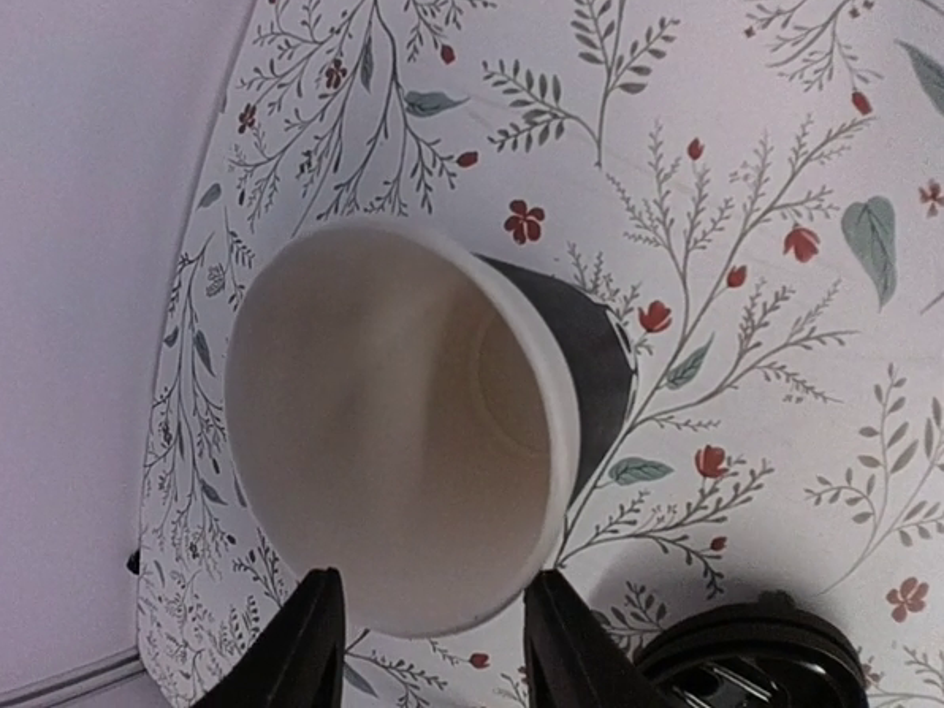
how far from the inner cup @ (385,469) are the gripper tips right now The gap from the gripper tips to the inner cup @ (385,469) is around 4.9 centimetres.
